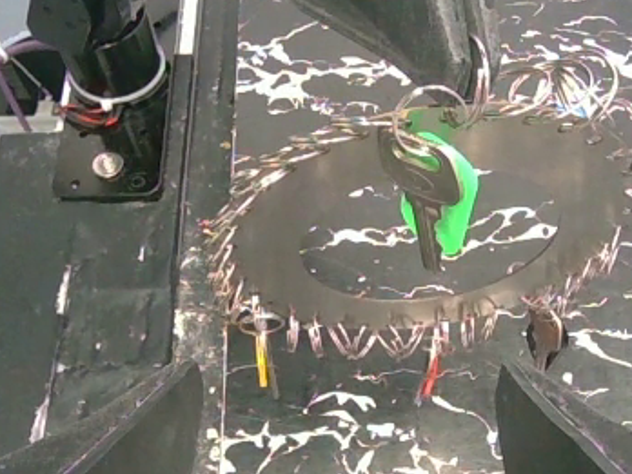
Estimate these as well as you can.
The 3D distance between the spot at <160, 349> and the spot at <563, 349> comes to 0.24m.
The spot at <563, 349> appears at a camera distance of 0.40m.
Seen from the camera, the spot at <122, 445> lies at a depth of 0.10m.
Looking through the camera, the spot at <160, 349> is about 0.42m away.
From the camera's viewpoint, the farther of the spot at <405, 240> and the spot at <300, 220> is the spot at <405, 240>.
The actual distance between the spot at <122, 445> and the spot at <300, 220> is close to 0.11m.
